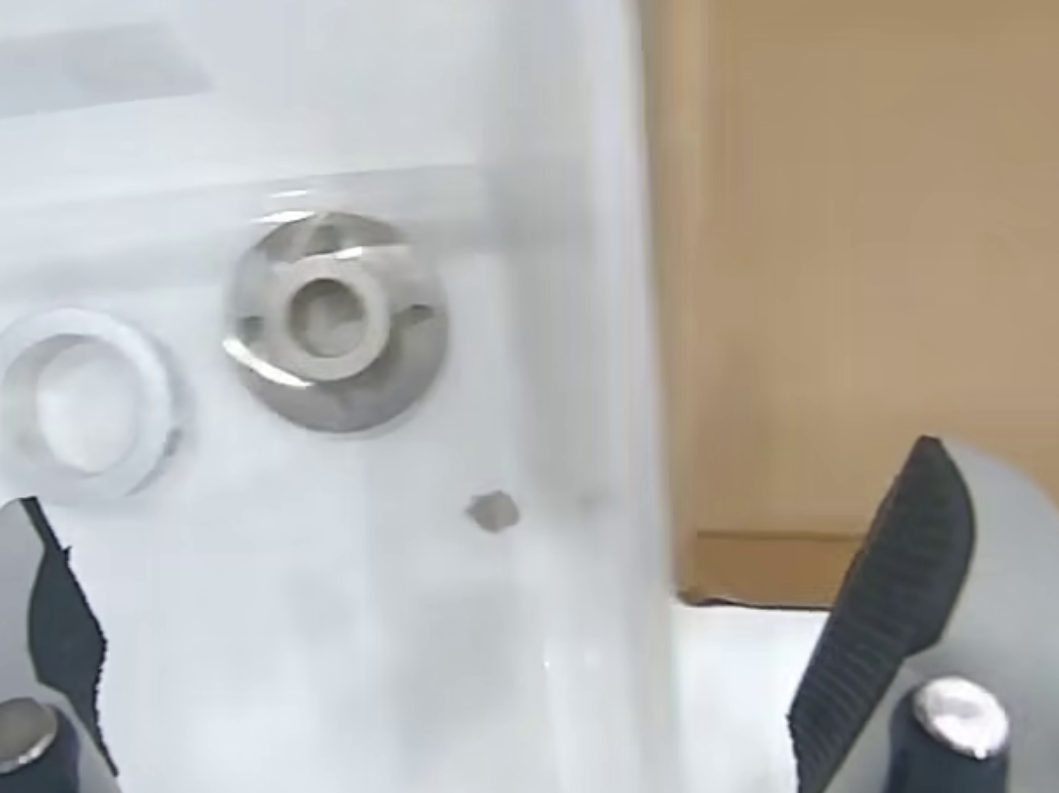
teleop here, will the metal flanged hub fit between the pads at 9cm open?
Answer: Yes.
